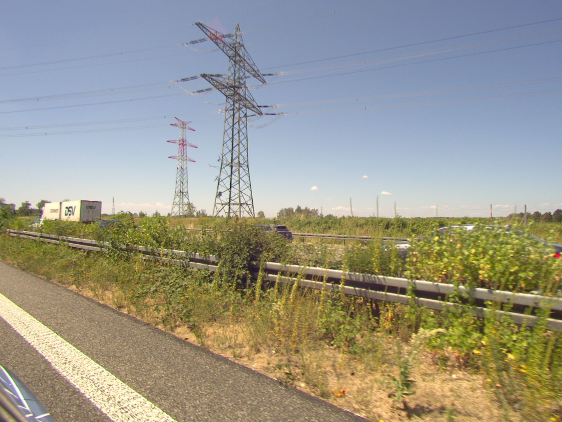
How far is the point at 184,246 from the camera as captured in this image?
7535 mm

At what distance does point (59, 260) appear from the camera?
10398 millimetres

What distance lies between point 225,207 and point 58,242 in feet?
174

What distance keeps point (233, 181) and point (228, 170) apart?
5.06 meters

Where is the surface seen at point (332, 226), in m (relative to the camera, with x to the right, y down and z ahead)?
(4.69, 1.38, 32.15)

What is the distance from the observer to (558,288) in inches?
106

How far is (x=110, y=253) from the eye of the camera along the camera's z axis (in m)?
9.51

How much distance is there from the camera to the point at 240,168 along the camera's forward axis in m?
70.3

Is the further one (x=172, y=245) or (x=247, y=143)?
(x=247, y=143)

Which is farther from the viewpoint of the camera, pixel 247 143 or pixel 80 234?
pixel 247 143

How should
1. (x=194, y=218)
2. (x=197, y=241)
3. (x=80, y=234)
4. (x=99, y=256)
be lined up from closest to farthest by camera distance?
(x=197, y=241) < (x=99, y=256) < (x=80, y=234) < (x=194, y=218)

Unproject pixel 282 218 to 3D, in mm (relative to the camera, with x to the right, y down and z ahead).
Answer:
(146, 755, 37123)

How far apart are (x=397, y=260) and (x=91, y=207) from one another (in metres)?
48.8

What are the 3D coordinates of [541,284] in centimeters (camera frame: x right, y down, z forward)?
(241, 66, 318)

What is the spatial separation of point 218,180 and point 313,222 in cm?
3685

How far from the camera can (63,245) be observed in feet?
40.5

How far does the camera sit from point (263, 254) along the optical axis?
16931 millimetres

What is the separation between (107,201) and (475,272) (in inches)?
1973

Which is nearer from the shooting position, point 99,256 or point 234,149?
point 99,256

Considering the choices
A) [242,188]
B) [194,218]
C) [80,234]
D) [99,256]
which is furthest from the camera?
[242,188]

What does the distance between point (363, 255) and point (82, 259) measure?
32.7 feet

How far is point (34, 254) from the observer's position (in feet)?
36.0

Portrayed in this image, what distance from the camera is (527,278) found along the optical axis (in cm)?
325
